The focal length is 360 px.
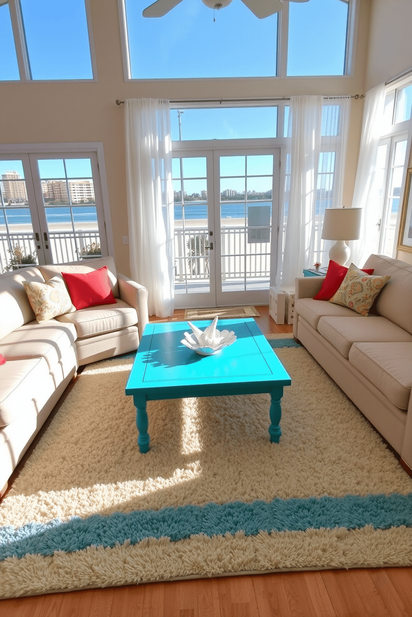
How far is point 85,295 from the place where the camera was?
11.8 ft

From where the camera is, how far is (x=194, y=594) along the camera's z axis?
4.80 ft

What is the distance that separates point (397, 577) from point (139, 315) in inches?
111

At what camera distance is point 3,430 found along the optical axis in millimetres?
1998

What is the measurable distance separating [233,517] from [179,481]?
1.22ft

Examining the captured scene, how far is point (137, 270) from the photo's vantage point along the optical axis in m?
4.71

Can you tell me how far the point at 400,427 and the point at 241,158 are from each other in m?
3.72

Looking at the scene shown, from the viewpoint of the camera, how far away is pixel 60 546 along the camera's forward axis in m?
1.64

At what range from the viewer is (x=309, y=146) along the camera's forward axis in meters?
4.43

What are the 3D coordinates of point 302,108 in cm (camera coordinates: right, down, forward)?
(115, -238, 432)

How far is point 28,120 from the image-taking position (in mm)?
4316

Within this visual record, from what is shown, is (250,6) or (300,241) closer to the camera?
(250,6)

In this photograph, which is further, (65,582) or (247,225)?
(247,225)

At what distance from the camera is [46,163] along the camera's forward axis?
449cm

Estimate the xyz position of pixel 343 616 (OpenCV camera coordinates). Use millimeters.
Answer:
(517, 1162, 1371)

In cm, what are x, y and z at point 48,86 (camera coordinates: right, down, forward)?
(-183, -259, 424)

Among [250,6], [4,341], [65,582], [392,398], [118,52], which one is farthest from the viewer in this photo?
[118,52]

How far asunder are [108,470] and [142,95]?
414cm

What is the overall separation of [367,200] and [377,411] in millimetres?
3052

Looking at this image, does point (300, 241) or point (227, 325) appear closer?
point (227, 325)

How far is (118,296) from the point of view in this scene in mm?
4039

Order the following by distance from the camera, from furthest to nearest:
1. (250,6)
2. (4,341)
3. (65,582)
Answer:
1. (4,341)
2. (250,6)
3. (65,582)

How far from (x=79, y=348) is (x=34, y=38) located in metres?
3.72
